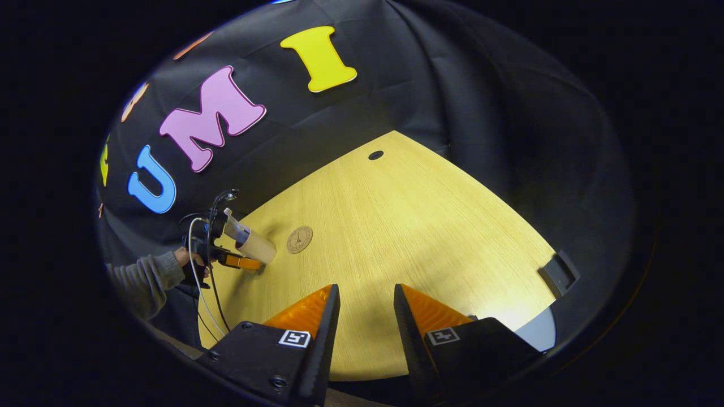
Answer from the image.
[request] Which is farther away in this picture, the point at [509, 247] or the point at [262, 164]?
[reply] point at [262, 164]
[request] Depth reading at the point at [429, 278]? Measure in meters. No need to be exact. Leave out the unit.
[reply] 0.24
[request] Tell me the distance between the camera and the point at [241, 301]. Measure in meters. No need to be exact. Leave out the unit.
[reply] 0.38
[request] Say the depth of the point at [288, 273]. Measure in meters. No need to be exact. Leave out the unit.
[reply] 0.38
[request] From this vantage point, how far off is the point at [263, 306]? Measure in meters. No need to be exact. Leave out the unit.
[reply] 0.34
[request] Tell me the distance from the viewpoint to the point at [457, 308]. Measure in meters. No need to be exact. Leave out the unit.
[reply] 0.18
